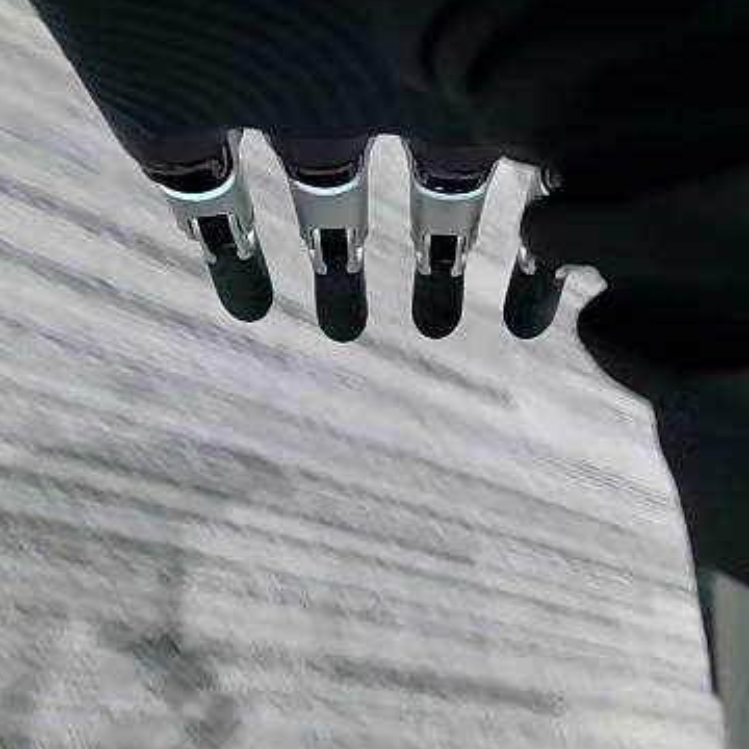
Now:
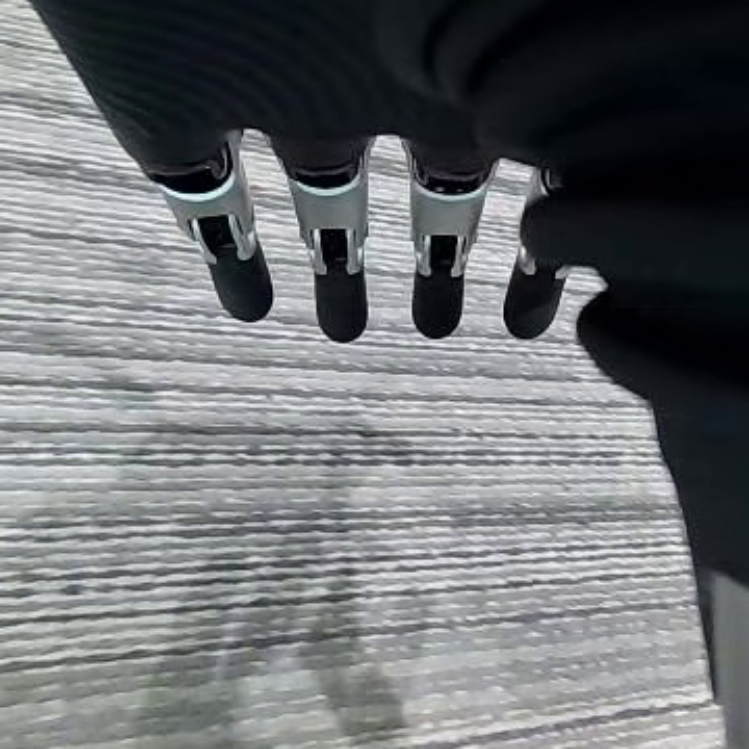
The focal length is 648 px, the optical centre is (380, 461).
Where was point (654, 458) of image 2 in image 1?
[528, 637]
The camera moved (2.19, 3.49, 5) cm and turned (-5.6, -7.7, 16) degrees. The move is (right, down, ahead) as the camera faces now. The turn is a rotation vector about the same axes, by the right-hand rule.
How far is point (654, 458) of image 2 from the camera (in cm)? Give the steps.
Match in image 1: (528, 637)
Lens distortion: small
Without the rotation = (528, 637) rotated by (5.6, 7.7, -16) degrees = (654, 517)
Shift in y = 517 - 458 = 59 px
Pixels from centre = 517 - 461 = 56 px
Depth = (focal length * move down - pixels from centre * move ahead) / shift = (648 * 3.49 - 56 * 5) / 59 = (2261.52 - 280) / 59 = 1981.52 / 59 = 33.6 cm
